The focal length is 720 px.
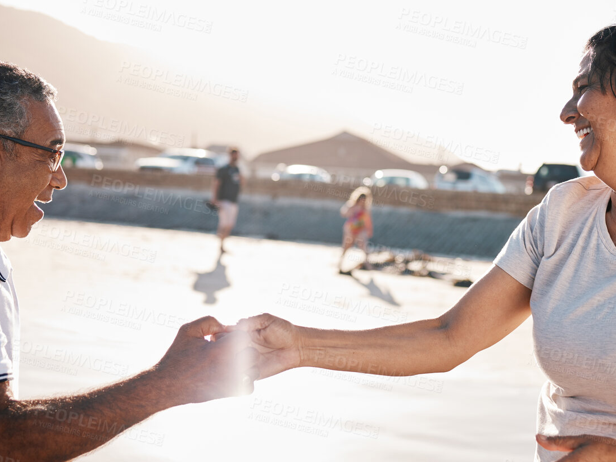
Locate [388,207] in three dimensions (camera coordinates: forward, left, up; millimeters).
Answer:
(25830, -2927, 865)

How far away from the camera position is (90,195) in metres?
30.4

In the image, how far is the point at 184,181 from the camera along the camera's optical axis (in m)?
30.6

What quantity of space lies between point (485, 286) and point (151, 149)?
69.6 m

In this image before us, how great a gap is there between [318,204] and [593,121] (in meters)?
24.9

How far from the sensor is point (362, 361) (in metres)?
2.51

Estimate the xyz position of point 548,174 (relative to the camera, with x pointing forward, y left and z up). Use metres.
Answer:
(27.64, -9.51, 2.22)

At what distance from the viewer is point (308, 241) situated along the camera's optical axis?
76.9ft

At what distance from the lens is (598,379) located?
1.87 metres

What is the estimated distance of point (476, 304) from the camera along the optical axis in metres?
2.38

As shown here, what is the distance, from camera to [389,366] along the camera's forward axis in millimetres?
2488

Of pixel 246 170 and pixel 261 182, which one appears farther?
pixel 246 170

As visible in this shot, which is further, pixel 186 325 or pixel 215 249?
pixel 215 249

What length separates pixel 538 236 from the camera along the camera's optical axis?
2.22 m

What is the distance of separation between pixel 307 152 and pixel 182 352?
2638 inches

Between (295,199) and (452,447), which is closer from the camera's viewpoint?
(452,447)

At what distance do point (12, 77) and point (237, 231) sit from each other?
23417 millimetres

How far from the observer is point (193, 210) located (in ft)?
93.0

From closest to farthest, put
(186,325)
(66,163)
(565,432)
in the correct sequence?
1. (565,432)
2. (186,325)
3. (66,163)

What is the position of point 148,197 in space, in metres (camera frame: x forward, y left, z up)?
(29.77, 6.42, 1.38)

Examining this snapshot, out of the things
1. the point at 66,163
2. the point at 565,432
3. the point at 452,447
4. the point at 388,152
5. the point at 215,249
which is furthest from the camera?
the point at 388,152

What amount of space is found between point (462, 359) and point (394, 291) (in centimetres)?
978

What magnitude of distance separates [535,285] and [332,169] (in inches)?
2154
